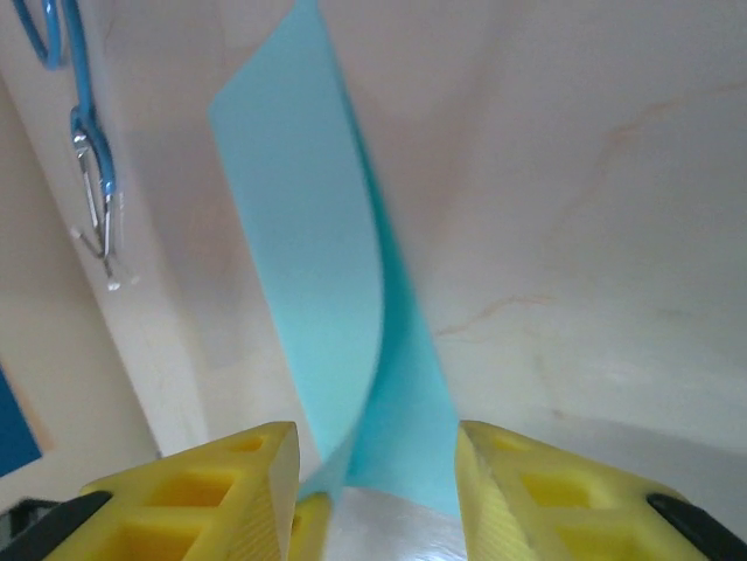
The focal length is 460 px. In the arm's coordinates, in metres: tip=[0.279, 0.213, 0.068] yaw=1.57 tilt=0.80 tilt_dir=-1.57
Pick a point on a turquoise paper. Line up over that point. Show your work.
Turquoise paper: pixel (333, 277)
Going straight down, the gripper lands at: (522, 336)
Error right in the image ≈ -0.083 m
Error up in the image ≈ -0.011 m (measured in the arm's xy plane; from this camera angle, the point appears above the landing spot)
Image right, in the arm's axes = (cos(yaw), sin(yaw)) = (cos(1.57), sin(1.57)) = (0.001, 1.000)
Image up, in the arm's axes = (-sin(yaw), cos(yaw)) = (-1.000, 0.001)
Move = error right × image right + error up × image up = -0.083 × (0.001, 1.000) + (-0.011) × (-1.000, 0.001) = (0.011, -0.083) m
Goal = tip + move = (0.279, 0.213) + (0.011, -0.083) = (0.290, 0.130) m
Length of the move = √(0.011² + (-0.083)²) = 0.084 m
Lined up already (within 0.02 m)? 0.084 ≥ 0.02, so no
